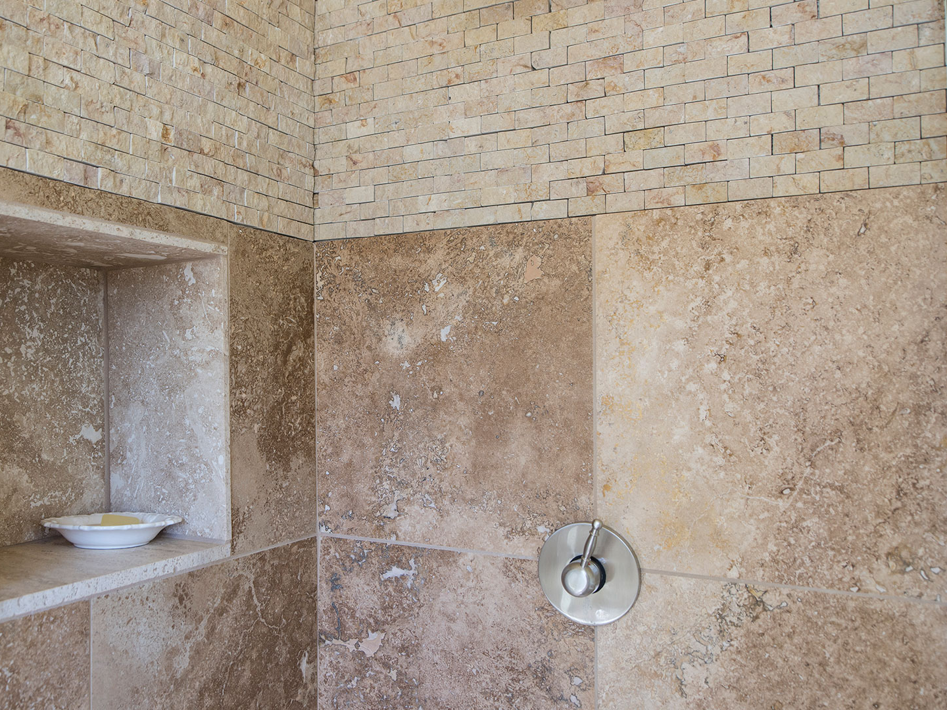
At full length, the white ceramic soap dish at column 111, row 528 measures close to 0.19 meters.
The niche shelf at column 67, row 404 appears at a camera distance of 1.41 meters.
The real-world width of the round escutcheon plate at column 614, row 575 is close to 0.15 meters.
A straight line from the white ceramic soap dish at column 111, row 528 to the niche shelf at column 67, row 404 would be 0.23 meters long.
